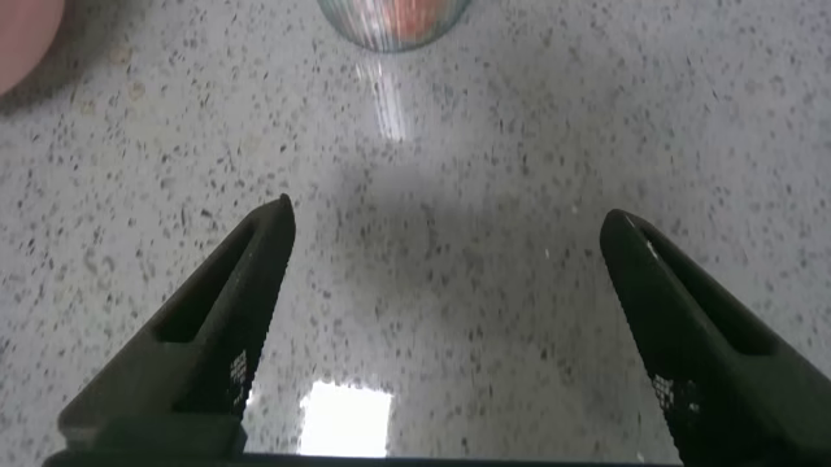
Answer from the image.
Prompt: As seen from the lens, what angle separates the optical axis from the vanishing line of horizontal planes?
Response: 85 degrees

